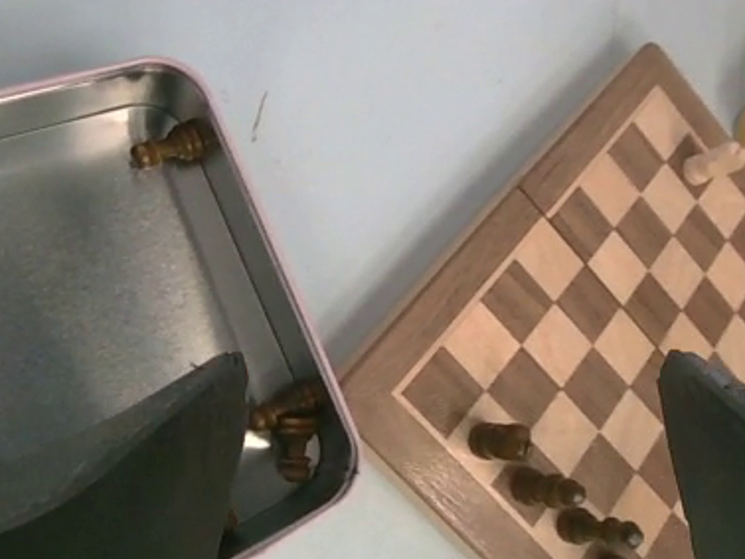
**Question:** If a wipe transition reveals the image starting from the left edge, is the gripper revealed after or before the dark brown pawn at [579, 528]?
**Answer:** before

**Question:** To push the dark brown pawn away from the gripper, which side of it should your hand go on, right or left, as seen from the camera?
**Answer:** left

